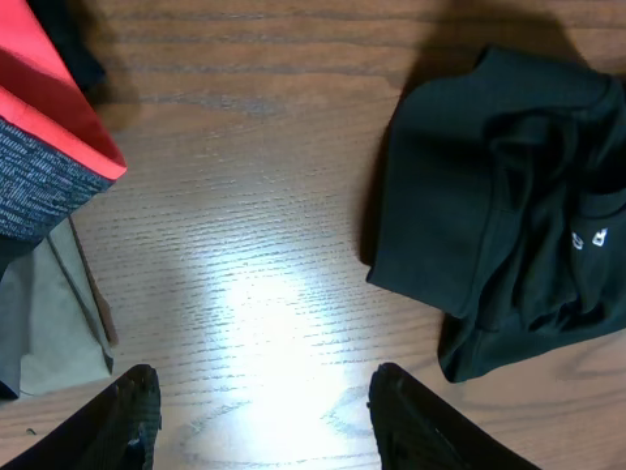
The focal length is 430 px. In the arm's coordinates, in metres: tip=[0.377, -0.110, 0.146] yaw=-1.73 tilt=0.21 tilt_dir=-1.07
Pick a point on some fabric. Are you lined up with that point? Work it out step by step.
Fabric: at (531, 227)
Going straight down, the gripper lands at: (219, 206)
Offset right in the image ≈ 0.171 m
Offset up in the image ≈ -0.008 m
Image right, in the arm's axes = (cos(yaw), sin(yaw)) = (cos(-1.73), sin(-1.73)) = (-0.159, -0.987)
Image up, in the arm's axes = (-sin(yaw), cos(yaw)) = (0.987, -0.159)
Move = offset right · image right + offset up · image up = 0.171 · (-0.159, -0.987) + (-0.008) · (0.987, -0.159) = (-0.035, -0.168) m
Target = tip + move = (0.377, -0.110) + (-0.035, -0.168) = (0.342, -0.278) m
Distance to move = √((-0.035)² + (-0.168)²) = 0.172 m
Lined up (within 0.02 m)? 0.172 ≥ 0.02, so no
